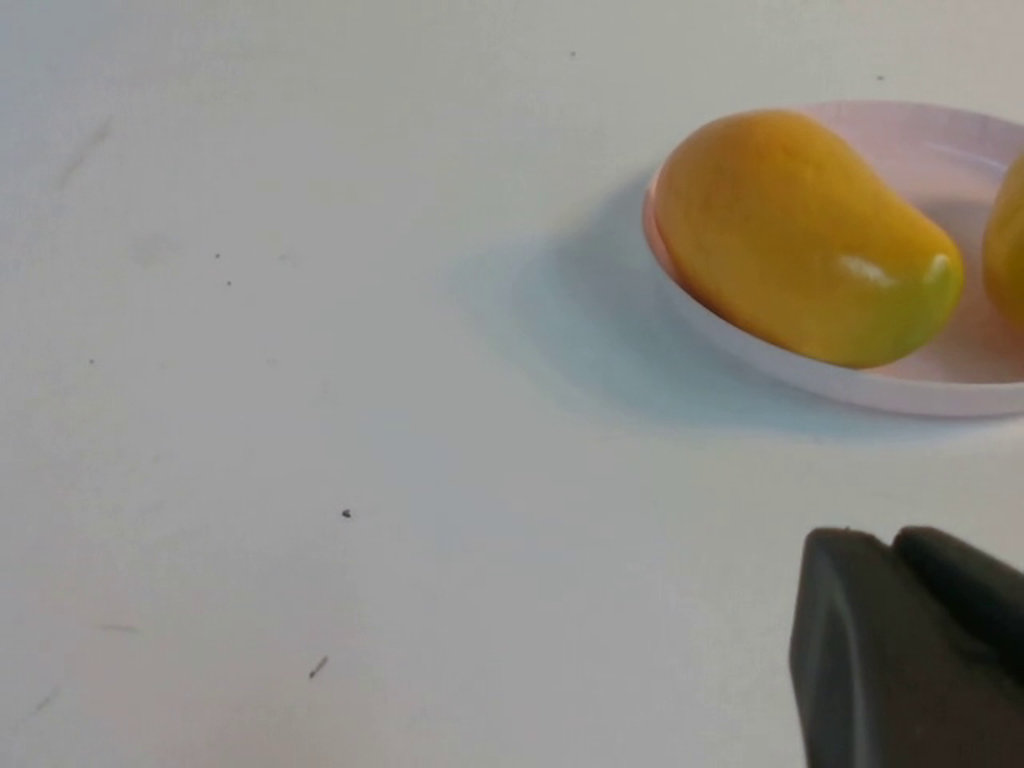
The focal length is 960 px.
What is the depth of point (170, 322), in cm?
36.1
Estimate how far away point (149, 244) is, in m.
0.401
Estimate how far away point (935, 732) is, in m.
0.069
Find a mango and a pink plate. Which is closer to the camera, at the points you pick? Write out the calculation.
Mango: pixel (788, 236), depth ≈ 28.5 cm
Pink plate: pixel (944, 156), depth ≈ 40.4 cm
Compare the depths: 28.5 < 40.4
Answer: mango
